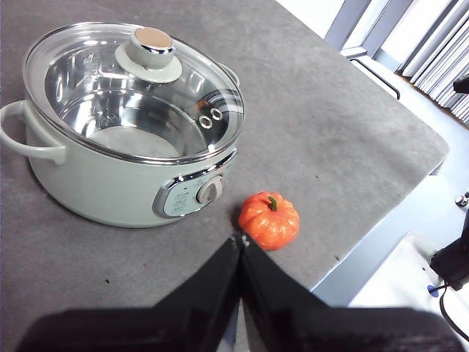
If a robot sorting these two by position mixed up its rule and ordered them left-to-right instead of right-to-left, which comes first, the knob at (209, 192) or the lid? Return JSON.
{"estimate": "the lid"}
If the gripper must move away from the lid, should it shift right or left in this view? Return JSON.
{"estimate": "right"}
